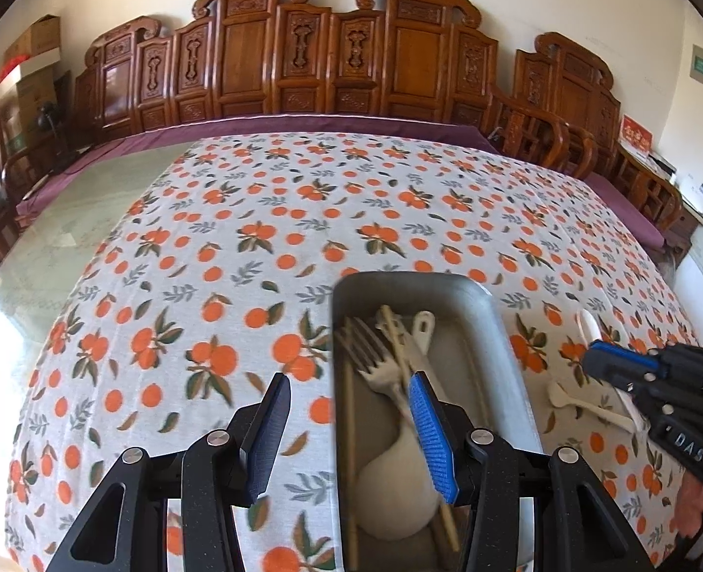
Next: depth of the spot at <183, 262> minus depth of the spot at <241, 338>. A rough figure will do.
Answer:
about 0.06 m
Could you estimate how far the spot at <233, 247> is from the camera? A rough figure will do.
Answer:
about 0.31 m
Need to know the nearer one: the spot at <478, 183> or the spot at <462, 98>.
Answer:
the spot at <478, 183>
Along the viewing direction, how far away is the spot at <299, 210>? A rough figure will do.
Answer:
about 0.37 m
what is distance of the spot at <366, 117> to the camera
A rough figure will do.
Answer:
about 1.05 m
